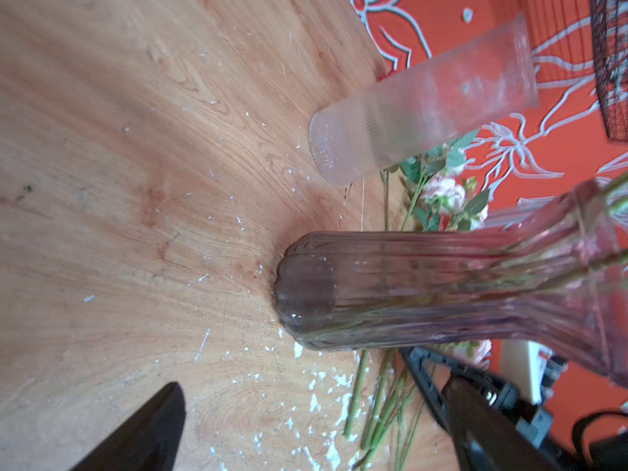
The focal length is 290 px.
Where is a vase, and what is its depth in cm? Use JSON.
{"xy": [365, 289], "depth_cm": 20.2}
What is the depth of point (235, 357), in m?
0.218
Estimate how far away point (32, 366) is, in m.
0.139
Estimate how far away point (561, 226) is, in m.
0.137
